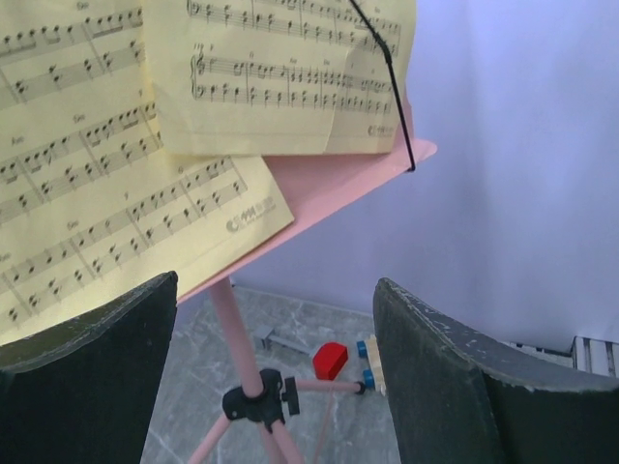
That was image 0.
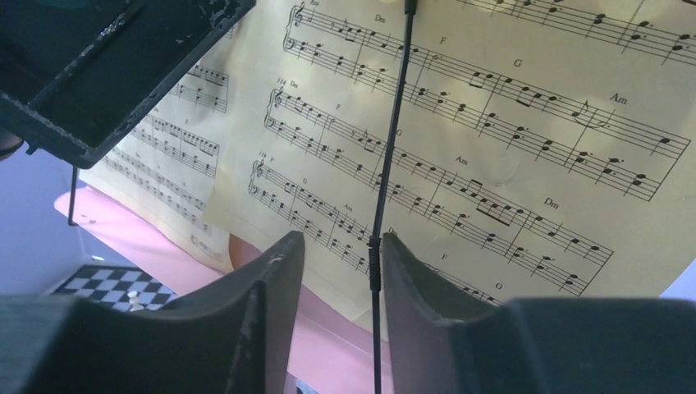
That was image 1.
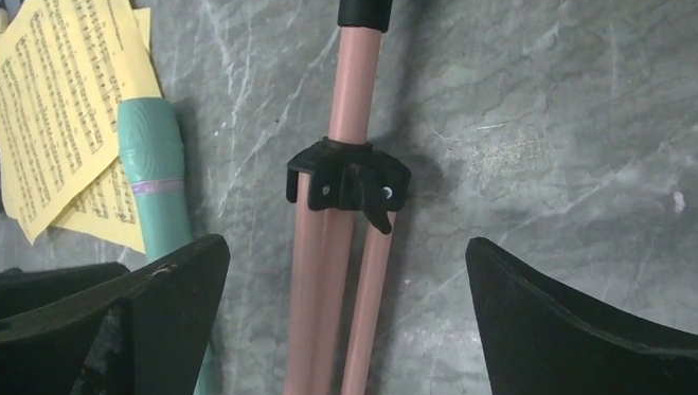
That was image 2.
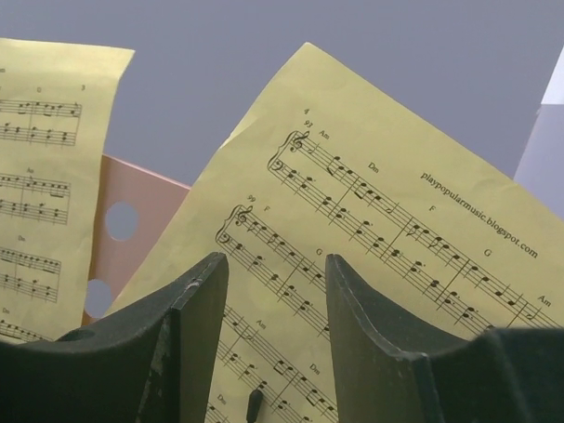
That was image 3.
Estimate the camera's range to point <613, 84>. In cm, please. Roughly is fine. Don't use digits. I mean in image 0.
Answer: Fifty-two centimetres.
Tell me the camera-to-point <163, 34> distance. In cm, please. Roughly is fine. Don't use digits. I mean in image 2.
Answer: Thirty-seven centimetres.
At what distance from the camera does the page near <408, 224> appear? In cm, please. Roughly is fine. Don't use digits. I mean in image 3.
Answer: Seventeen centimetres.
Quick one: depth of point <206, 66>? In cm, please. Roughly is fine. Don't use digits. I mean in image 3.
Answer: Fifty-six centimetres.
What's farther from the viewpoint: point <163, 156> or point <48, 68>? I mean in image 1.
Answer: Point <163, 156>.
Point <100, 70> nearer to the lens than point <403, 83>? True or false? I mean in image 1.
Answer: True.
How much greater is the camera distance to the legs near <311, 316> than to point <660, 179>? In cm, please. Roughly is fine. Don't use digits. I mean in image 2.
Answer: Six centimetres.
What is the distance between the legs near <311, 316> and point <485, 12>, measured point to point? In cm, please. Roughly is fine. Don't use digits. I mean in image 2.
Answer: Seventeen centimetres.
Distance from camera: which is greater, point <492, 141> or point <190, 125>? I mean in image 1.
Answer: Point <190, 125>.
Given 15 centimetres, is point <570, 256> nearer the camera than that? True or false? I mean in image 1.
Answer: True.
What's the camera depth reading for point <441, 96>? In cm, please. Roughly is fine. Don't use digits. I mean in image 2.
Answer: Twenty-three centimetres.
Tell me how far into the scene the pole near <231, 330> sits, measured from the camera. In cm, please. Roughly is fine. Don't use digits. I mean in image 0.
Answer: Thirty-four centimetres.
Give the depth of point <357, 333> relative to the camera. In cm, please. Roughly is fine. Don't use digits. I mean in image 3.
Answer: Eight centimetres.
